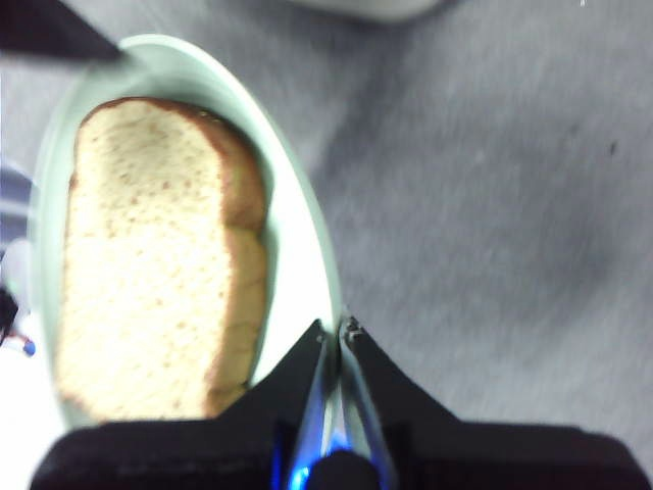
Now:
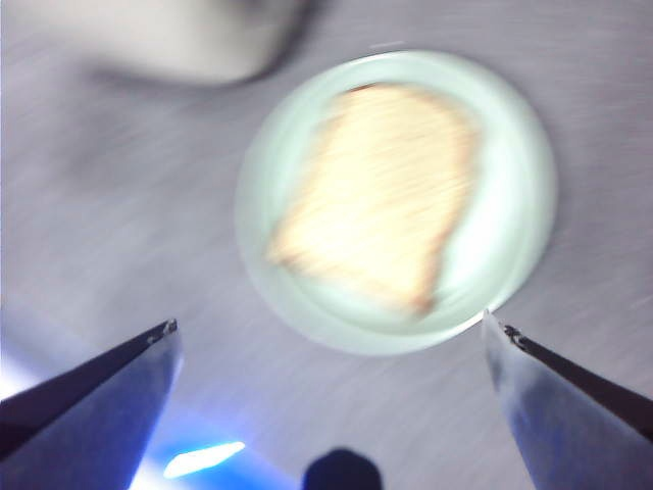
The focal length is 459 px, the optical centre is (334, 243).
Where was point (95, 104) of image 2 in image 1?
[222, 28]
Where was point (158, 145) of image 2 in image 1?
[289, 81]
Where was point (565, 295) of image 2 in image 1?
out of view
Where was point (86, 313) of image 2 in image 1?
hidden
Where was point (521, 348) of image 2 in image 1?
on the gripper
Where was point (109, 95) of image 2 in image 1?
[239, 20]
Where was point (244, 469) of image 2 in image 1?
on the gripper
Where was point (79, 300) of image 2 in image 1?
hidden
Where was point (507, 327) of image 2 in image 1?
on the gripper
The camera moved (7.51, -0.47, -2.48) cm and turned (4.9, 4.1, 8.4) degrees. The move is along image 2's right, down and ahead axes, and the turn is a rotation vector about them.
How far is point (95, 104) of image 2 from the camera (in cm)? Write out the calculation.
In image 1: (222, 28)
Lens distortion: small
Corrected for the turn = (222, 28) rotated by (-4.9, -4.1, -8.4) degrees = (164, 90)
Parallax in x = 164 - 95 = 69 px
Pixels from centre = 164 - 334 = -170 px
Depth = (focal length * move right - pixels from centre * move ahead) / parallax = (459 * 7.51 - (-170) * (-2.48)) / 69 = (3447.09 - 421.6) / 69 = 3025.49 / 69 = 43.8 cm
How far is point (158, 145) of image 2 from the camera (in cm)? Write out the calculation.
In image 1: (289, 81)
Lens distortion: small
Corrected for the turn = (289, 81) rotated by (-4.9, -4.1, -8.4) degrees = (237, 133)
Parallax in x = 237 - 158 = 79 px
Pixels from centre = 237 - 334 = -97 px
Depth = (focal length * move right - pixels from centre * move ahead) / parallax = (459 * 7.51 - (-97) * (-2.48)) / 79 = (3447.09 - 240.56) / 79 = 3206.53 / 79 = 40.6 cm
